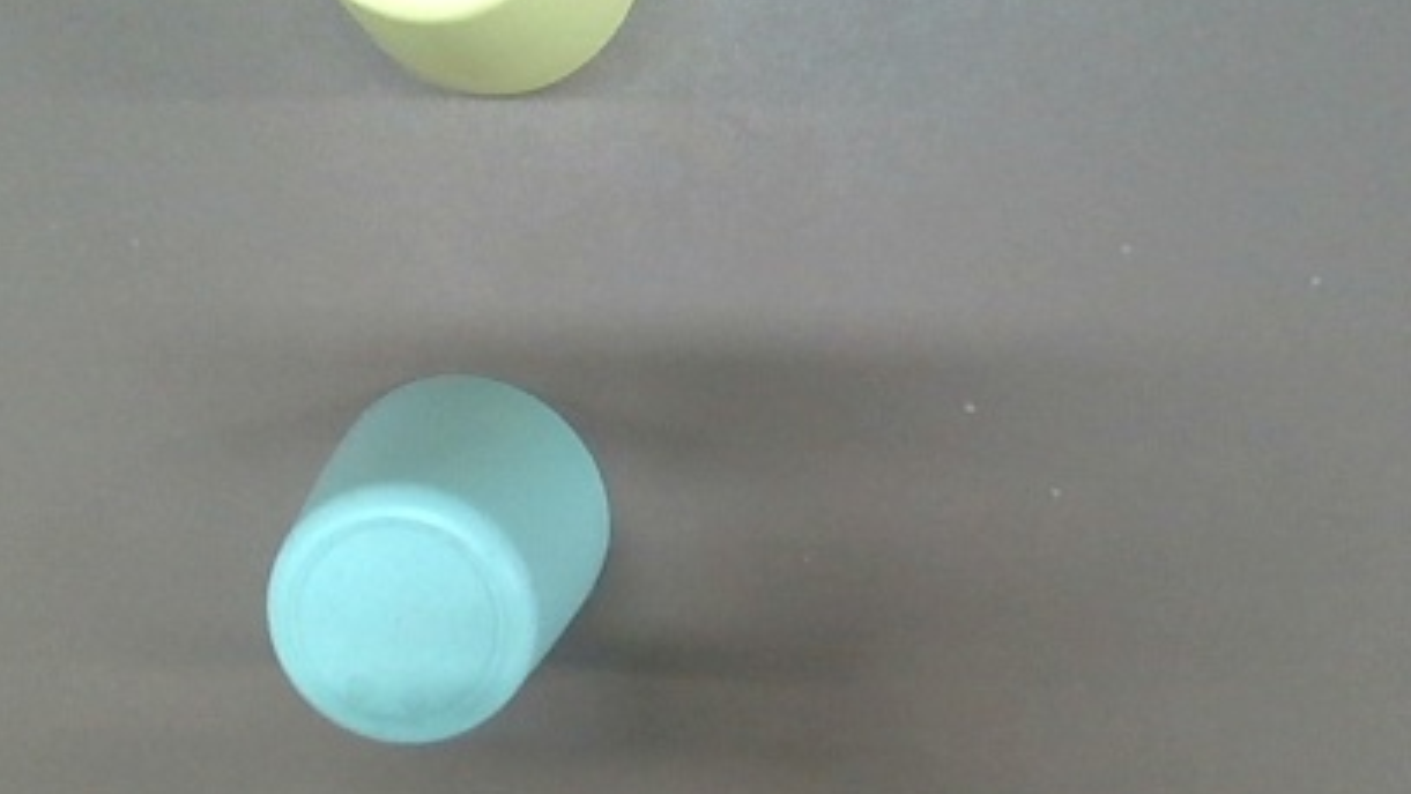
[INFO] the light blue cup at [442, 556] measured width: 6.0 cm.
